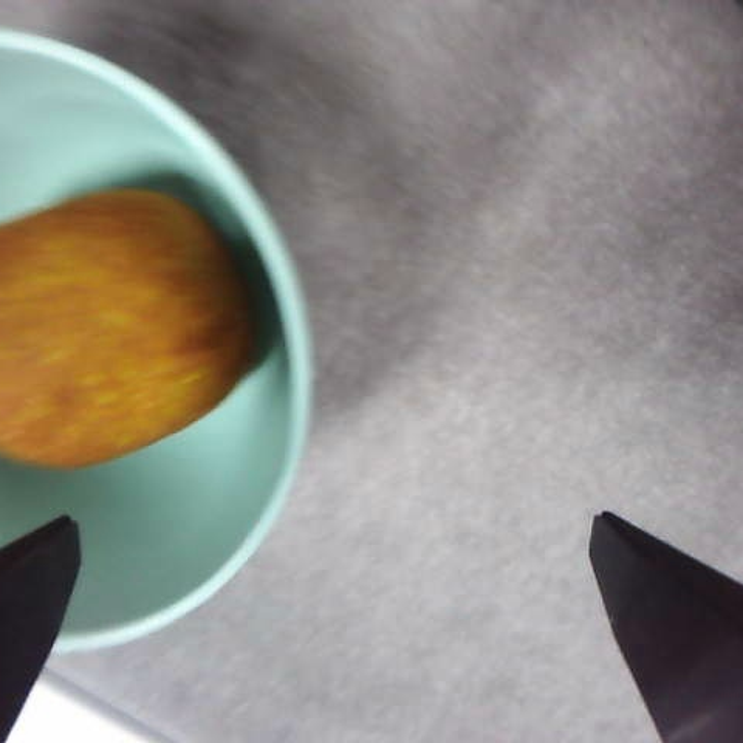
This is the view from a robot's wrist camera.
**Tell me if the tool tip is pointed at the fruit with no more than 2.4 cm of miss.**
nope

